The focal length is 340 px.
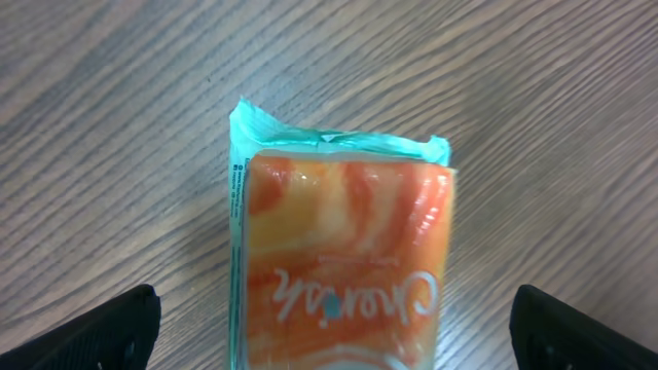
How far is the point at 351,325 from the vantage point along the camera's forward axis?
0.081 metres

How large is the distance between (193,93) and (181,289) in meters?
0.120

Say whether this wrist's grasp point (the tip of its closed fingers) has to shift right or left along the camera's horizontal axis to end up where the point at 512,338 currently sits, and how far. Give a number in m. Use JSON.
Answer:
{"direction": "right", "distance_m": 0.049}

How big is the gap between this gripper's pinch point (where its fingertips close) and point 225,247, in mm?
130

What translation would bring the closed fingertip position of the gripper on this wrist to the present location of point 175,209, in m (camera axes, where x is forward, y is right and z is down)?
(0.107, -0.093, -0.020)

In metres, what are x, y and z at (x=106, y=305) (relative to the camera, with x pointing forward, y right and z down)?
(0.075, -0.051, 0.027)

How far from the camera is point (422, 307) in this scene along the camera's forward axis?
0.084 metres

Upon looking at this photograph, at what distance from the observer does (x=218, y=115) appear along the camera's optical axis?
0.204m

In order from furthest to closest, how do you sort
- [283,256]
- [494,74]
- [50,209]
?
[494,74] → [50,209] → [283,256]

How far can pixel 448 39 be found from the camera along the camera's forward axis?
0.223 meters

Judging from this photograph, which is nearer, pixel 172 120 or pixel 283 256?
pixel 283 256

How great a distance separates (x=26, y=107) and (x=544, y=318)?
0.261m

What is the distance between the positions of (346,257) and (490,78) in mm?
204

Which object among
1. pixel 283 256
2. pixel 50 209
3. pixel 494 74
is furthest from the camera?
pixel 494 74

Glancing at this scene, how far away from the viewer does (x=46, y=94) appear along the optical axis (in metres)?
0.190

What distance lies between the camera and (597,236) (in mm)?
246

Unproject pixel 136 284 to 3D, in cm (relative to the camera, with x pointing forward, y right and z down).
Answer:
(20.1, -11.8, 5.9)

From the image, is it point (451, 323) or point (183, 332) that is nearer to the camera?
point (183, 332)

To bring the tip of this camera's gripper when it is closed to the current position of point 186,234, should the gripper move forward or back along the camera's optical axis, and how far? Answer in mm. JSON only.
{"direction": "forward", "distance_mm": 109}

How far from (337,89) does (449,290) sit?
15.6cm

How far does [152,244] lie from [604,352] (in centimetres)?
21.2

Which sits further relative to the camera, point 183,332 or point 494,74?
point 494,74

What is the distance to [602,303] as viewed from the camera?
0.250 meters

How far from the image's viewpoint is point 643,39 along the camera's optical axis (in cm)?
24.4

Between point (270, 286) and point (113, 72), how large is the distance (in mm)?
185

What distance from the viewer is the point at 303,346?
3.18 inches

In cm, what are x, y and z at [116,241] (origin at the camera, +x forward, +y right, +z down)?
(19.8, -12.8, 3.3)
